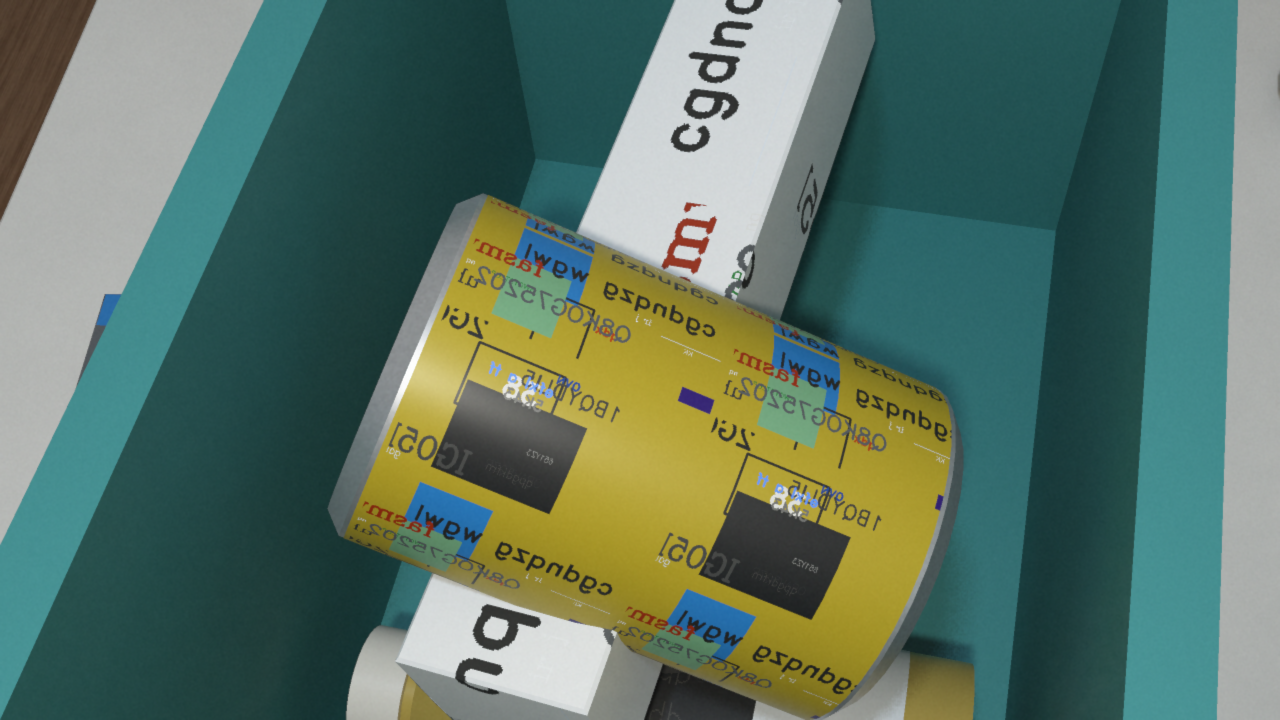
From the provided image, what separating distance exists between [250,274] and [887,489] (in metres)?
0.134

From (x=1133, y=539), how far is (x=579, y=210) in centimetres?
28.3

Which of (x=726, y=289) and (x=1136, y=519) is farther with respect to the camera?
(x=726, y=289)

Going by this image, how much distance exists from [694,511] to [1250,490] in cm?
23.0

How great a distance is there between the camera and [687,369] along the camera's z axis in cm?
27.9

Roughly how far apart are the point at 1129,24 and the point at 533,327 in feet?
0.608

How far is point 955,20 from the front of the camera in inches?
16.42

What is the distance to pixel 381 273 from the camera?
382 millimetres

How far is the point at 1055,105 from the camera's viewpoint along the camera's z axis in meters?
0.436

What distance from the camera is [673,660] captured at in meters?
0.296

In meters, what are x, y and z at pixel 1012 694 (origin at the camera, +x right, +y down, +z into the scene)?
(0.097, 0.087, 0.393)

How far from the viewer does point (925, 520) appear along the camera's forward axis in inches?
11.09

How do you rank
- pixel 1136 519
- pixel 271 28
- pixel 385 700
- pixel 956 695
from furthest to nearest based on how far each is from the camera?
pixel 385 700, pixel 956 695, pixel 271 28, pixel 1136 519

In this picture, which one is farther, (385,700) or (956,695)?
(385,700)

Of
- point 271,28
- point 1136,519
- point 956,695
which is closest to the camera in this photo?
point 1136,519

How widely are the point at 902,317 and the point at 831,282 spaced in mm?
25

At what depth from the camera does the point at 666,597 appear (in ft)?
0.921

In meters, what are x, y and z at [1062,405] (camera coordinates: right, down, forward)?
(0.107, 0.012, 0.383)

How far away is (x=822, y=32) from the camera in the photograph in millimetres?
359

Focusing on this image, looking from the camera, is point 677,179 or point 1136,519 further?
point 677,179

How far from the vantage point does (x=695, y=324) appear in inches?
11.29

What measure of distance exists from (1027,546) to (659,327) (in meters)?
0.177

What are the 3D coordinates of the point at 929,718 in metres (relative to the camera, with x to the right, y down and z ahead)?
(0.064, 0.080, 0.337)
